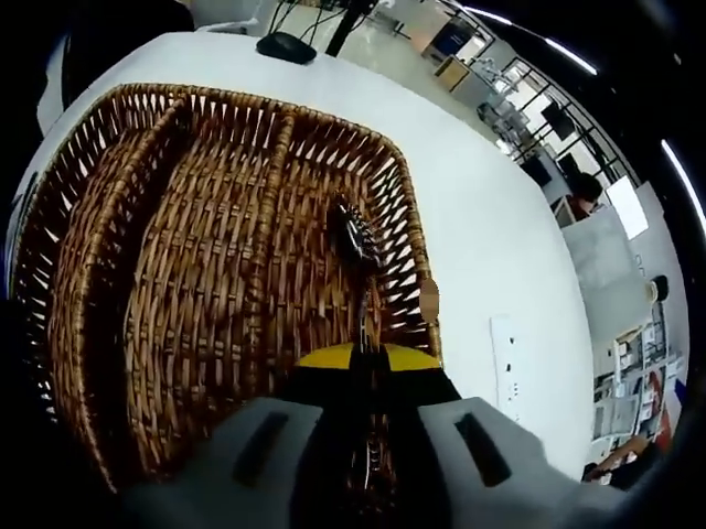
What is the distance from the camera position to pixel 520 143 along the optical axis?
12.471 ft

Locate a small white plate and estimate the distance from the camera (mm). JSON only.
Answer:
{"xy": [507, 358], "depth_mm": 194}

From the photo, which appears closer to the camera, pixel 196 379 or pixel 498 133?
pixel 196 379

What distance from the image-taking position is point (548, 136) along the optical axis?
3250 mm

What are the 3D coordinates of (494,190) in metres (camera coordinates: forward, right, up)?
(0.350, 0.224, 0.096)

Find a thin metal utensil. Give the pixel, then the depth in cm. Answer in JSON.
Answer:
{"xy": [357, 245], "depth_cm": 14.1}

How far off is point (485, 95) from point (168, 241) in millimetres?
5160

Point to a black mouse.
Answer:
(285, 46)

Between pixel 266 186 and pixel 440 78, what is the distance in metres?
5.251

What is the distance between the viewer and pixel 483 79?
3243 millimetres

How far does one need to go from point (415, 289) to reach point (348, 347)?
4.9cm

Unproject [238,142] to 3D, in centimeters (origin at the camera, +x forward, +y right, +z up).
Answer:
(14.9, -9.8, 8.0)

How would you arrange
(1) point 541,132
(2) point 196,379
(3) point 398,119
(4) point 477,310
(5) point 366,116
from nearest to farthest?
(2) point 196,379, (4) point 477,310, (5) point 366,116, (3) point 398,119, (1) point 541,132

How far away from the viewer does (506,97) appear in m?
3.685

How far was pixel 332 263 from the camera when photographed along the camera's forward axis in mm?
148

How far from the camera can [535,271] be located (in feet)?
1.019

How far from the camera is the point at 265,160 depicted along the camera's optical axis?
0.156 metres

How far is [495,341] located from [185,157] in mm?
319

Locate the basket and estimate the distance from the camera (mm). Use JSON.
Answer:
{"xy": [166, 276], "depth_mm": 92}

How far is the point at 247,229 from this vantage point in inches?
5.09

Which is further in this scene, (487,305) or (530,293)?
(530,293)
